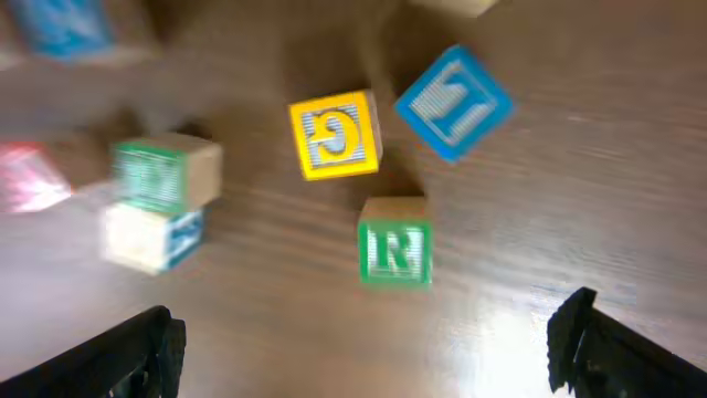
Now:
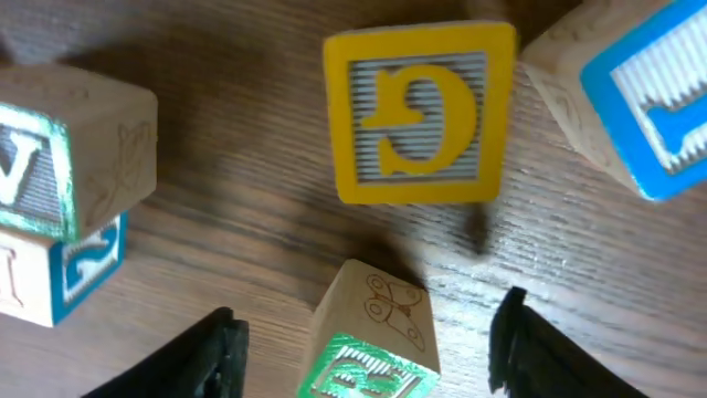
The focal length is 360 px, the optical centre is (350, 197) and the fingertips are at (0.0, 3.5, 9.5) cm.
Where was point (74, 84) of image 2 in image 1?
[181, 140]
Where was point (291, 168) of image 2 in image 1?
[290, 177]
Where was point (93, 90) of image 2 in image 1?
[190, 141]
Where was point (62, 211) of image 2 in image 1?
[178, 197]
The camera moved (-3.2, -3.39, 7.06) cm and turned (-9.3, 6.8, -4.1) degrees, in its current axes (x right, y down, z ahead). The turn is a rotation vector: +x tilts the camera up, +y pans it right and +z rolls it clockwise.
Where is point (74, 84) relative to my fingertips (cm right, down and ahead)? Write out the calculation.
Match in image 1: (181, 140)
Lens distortion: small
With the camera's turn undone = (181, 140) rotated by (9.3, -6.8, 4.1) degrees = (124, 57)
Shift in x = 124 - 74 = 50 px
Pixels from centre = 124 - 350 = -226 px
Depth = (focal length * move right - pixels from centre * move ahead) / shift = (360 * (-3.2) - (-226) * 7.06) / 50 = (-1152 - (-1595.56)) / 50 = 443.56 / 50 = 8.9 cm
Right of the camera = (x - centre x) * depth / focal length = (74 - 350) * 8.9 / 360 = -6.8 cm
Down from the camera = (y - centre y) * depth / focal length = (84 - 197) * 8.9 / 360 = -2.8 cm
Offset = (right, down, depth) - fingertips = (-6.8, -2.8, 8.9) - (0.0, 3.5, 9.5) = (-6.8, -6.3, -0.6) cm
If I closed now, would that point be between the fingertips? no
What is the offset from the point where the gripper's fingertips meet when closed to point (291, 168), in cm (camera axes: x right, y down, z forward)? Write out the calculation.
Match in image 1: (290, 177)
Lens distortion: small
With the camera's turn undone = (290, 177) rotated by (9.3, -6.8, 4.1) degrees = (247, 110)
Shift in y = 110 - 168 = -58 px
Pixels from centre = 110 - 197 = -87 px
Depth = (focal length * move down - pixels from centre * move ahead) / shift = (360 * (-3.39) - (-87) * 7.06) / (-58) = (-1220.4 - (-614.22)) / (-58) = -606.18 / (-58) = 10.5 cm
Right of the camera = (x - centre x) * depth / focal length = (291 - 350) * 10.5 / 360 = -1.7 cm
Down from the camera = (y - centre y) * depth / focal length = (168 - 197) * 10.5 / 360 = -0.8 cm
Offset = (right, down, depth) - fingertips = (-1.7, -0.8, 10.5) - (0.0, 3.5, 9.5) = (-1.7, -4.3, 1.0) cm
If I closed now, would that point be between the fingertips? no
